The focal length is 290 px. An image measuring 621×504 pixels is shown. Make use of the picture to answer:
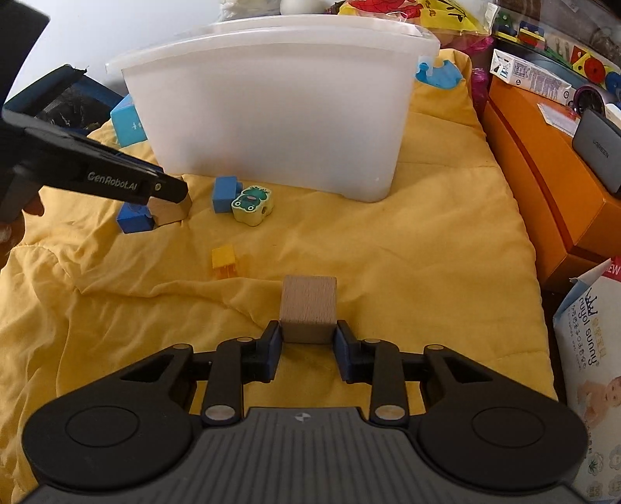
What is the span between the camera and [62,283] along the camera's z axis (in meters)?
0.187

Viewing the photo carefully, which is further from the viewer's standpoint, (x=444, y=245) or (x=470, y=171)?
(x=470, y=171)

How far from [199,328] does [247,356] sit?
80 mm

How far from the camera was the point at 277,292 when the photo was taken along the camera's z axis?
17.8 centimetres

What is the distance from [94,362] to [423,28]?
385 mm

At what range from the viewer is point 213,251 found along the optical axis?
0.189 meters

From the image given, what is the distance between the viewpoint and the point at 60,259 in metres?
0.198

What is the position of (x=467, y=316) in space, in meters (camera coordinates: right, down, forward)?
(0.100, 0.036, 0.159)

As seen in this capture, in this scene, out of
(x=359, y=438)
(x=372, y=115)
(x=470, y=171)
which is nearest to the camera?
(x=359, y=438)

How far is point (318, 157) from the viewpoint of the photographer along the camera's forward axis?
21.3cm

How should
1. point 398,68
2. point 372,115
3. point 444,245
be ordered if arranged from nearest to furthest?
point 398,68, point 372,115, point 444,245

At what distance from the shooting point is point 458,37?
0.303 meters

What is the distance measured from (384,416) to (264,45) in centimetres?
19.5

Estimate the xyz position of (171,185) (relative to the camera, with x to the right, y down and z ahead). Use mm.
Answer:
(-97, -54, 187)

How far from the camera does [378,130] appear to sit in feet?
0.589

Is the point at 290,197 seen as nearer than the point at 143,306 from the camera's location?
No

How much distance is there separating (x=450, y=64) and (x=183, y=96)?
8.71 inches

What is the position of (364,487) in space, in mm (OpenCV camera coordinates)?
(9, 36, 35)

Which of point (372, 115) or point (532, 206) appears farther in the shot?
point (532, 206)

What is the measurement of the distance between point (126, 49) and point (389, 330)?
111.5 centimetres

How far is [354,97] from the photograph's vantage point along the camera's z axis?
0.539 ft

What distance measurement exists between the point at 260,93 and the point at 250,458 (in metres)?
0.205

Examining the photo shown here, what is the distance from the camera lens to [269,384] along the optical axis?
14.6 centimetres
